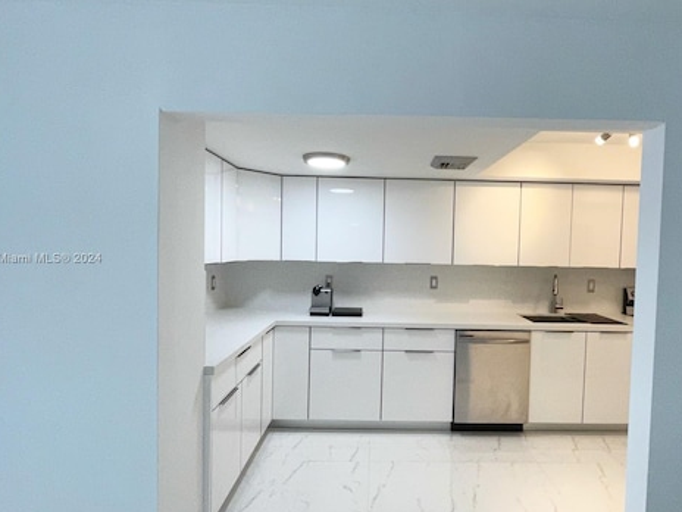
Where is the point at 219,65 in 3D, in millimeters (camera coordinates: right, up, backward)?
(-432, 693, -1657)

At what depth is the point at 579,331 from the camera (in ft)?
10.9

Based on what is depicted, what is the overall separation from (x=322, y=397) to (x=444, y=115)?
2535 mm

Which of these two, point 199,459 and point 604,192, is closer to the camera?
point 199,459

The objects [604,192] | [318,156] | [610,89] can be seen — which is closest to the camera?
[610,89]

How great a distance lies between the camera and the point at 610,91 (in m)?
1.55

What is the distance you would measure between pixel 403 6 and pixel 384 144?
0.99 meters

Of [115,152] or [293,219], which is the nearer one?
[115,152]

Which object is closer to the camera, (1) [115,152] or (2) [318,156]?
(1) [115,152]

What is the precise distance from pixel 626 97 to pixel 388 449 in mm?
2676

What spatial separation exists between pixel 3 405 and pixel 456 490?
229 centimetres

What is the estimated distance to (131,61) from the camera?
5.49 ft

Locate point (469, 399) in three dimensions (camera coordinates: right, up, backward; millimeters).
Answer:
(1026, -1131, -3379)

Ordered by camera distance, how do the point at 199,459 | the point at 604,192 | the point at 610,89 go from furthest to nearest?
the point at 604,192 → the point at 199,459 → the point at 610,89

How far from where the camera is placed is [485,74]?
158 centimetres

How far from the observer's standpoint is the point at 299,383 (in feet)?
11.4

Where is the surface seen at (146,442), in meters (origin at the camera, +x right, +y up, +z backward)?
(-0.71, -0.68, -1.69)

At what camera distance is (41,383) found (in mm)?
1709

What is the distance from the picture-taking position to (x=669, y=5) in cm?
140

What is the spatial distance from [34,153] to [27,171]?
0.22ft

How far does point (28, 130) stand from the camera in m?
1.69

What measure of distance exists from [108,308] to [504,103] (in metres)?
1.63

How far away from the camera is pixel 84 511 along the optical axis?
1.71m
